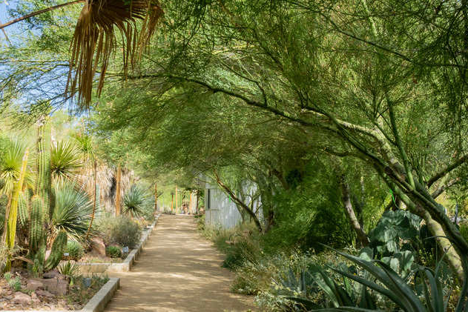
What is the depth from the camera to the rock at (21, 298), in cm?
837.5
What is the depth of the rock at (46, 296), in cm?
894.5
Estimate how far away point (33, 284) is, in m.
9.438
